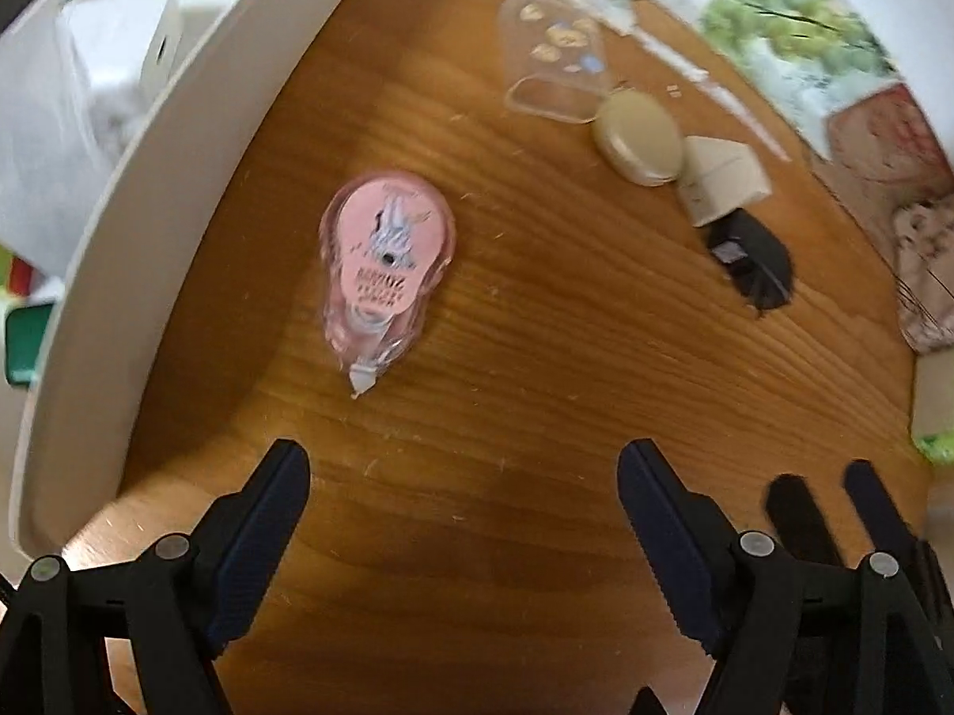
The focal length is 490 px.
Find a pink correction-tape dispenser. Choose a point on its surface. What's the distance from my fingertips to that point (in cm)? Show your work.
Where the fingertips would meet: pixel (458, 445), depth ≈ 13.1 cm
Pink correction-tape dispenser: pixel (388, 233), depth ≈ 16.6 cm
Ahead = object depth - fingertip depth = 16.6 - 13.1 = 3.5 cm
Right of the fingertips ≈ -2.4 cm
Down from the fingertips ≈ -6.4 cm
Straight-line distance = sqrt(ahead^2 + right^2 + down^2) = sqrt(3.5^2 + (-2.4)^2 + (-6.4)^2) = 7.7 cm
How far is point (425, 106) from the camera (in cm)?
19.9
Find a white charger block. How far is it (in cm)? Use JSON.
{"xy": [125, 37], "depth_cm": 13.1}
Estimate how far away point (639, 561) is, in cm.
19.9
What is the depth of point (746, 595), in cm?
6.0
